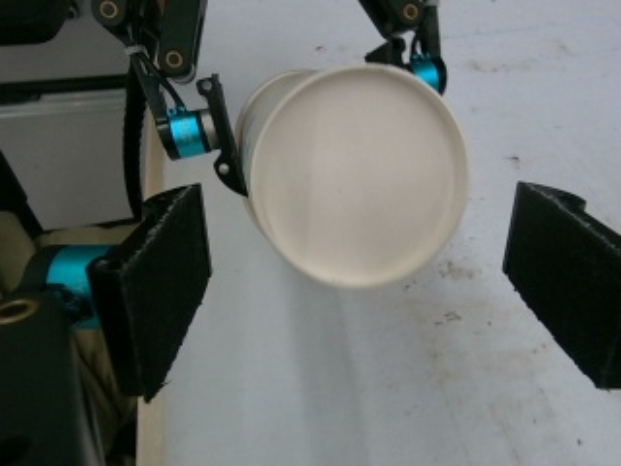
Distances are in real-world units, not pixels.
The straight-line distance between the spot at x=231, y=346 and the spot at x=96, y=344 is 6.9 inches.
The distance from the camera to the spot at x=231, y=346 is 9.1 inches.
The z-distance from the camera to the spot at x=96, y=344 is 13.6 inches.
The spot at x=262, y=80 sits 14.6 inches from the camera.
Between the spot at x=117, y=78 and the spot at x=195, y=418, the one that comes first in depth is the spot at x=195, y=418.
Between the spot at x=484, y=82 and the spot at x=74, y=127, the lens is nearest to the spot at x=484, y=82.
